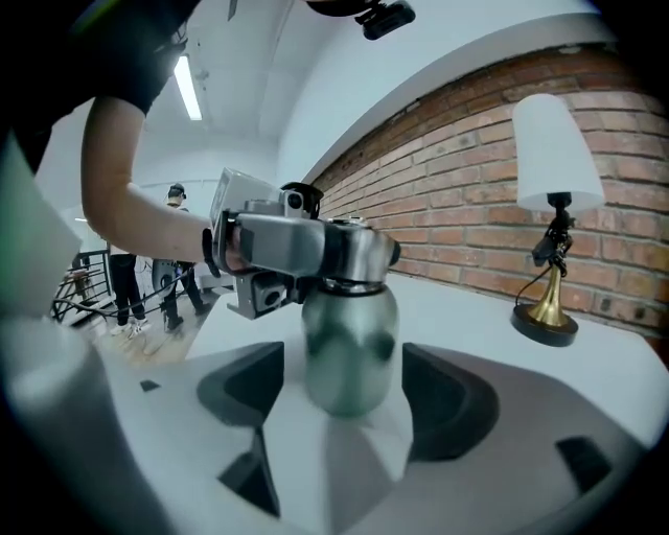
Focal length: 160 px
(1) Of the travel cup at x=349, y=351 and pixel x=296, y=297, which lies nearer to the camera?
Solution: travel cup at x=349, y=351
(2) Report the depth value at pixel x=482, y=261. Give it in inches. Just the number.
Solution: 13.8
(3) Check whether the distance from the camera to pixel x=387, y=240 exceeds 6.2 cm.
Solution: yes
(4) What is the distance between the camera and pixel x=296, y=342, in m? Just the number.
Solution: 0.209
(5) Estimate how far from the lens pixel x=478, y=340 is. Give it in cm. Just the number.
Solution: 17.6
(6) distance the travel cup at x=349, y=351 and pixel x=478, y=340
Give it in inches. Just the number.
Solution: 8.8
